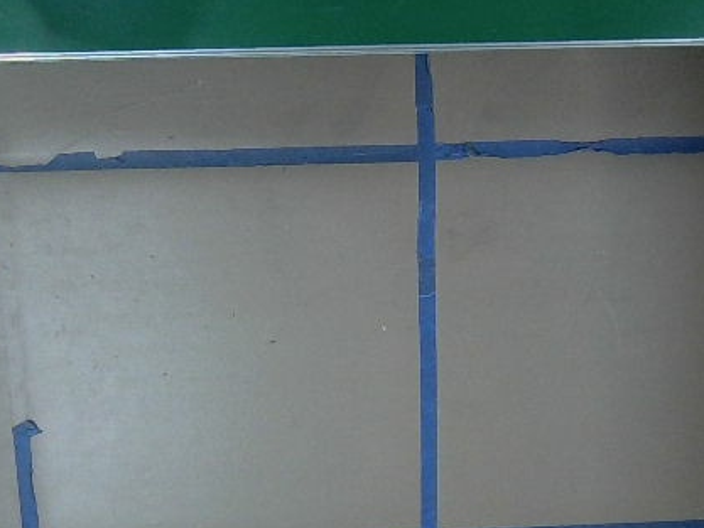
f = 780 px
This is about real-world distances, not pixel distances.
Q1. What is the direct line distance between the spot at pixel [463, 444] and the spot at pixel [478, 361]?
A1. 5 centimetres

Q2. If I'm looking through this camera, how far away is the spot at pixel [463, 444]?
A2. 48 centimetres

Q3. From the camera, how far is the spot at pixel [566, 277]?
A3. 47 centimetres

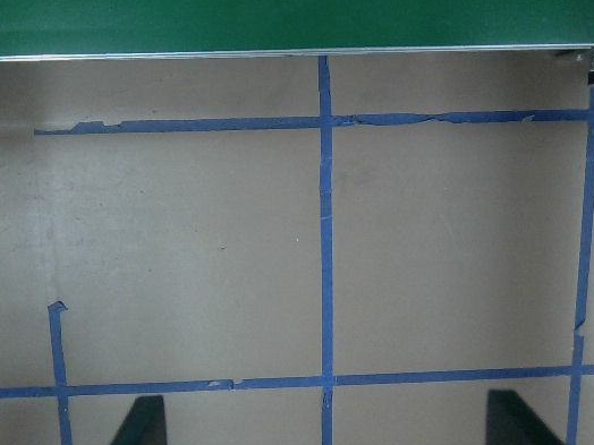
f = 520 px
Q4. What is the direct line distance between the spot at pixel [2, 154] and the spot at pixel [247, 353]?
A4. 28 centimetres

Q5. If I'm looking through this camera, how far away is the spot at pixel [253, 152]?
A5. 46 centimetres

Q6. From the camera, how far is the spot at pixel [2, 154]?
A6. 45 centimetres

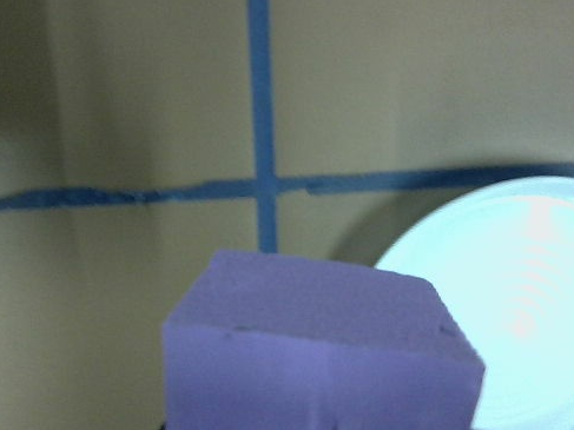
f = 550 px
Q7. What is the direct line distance between the spot at pixel [263, 193] and the spot at pixel [178, 352]?
A7. 17 centimetres

Q8. If I'm looking through this camera, how far away is the spot at pixel [91, 259]?
A8. 27 centimetres

Q9. From the camera, how far is the spot at pixel [150, 80]?
A9. 25 centimetres

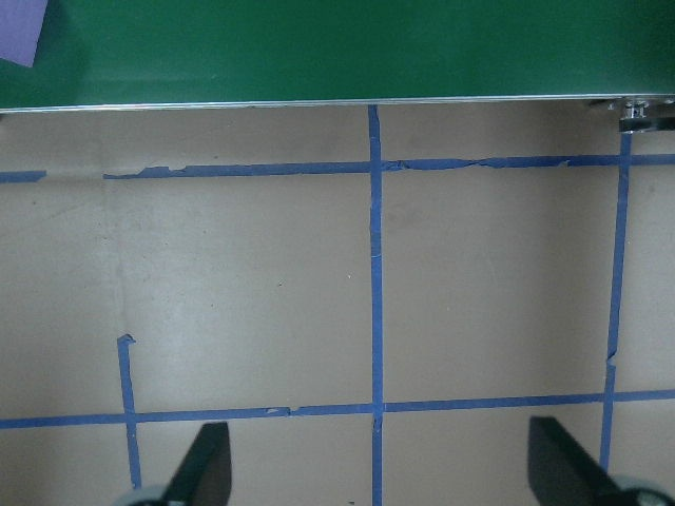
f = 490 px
Q10. What is the direct line distance between the spot at pixel [563, 85] and the spot at pixel [7, 430]?
A10. 60 centimetres

Q11. If I'm looking through this camera, how far away is the spot at pixel [504, 343]?
A11. 49 centimetres

Q12. From the camera, how far is the spot at pixel [563, 85]?
A12. 38 centimetres

